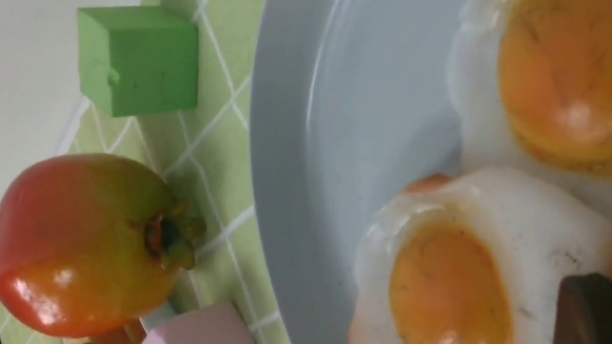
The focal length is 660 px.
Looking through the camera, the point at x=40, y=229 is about 27.2 centimetres away.
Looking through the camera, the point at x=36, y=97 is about 37.9 centimetres away.
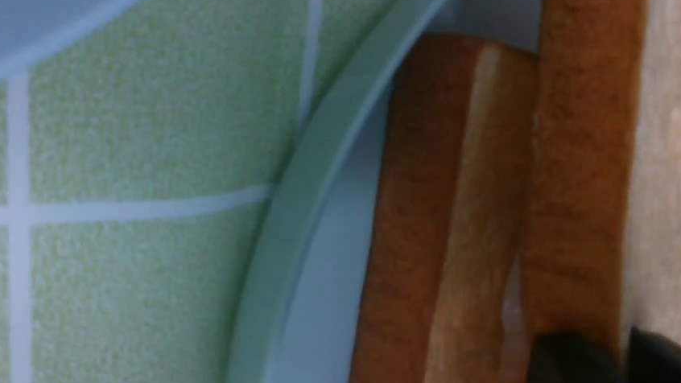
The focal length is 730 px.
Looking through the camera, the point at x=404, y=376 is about 12.4 centimetres away.
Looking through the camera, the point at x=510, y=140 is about 12.9 centimetres away.
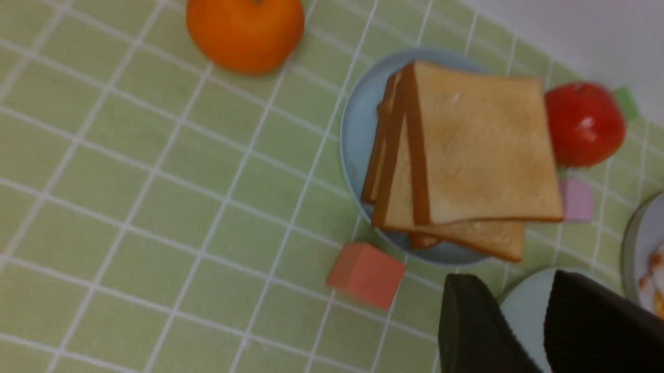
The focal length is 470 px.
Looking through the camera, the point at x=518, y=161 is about 32.9 centimetres away.
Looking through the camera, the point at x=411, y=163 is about 31.3 centimetres away.
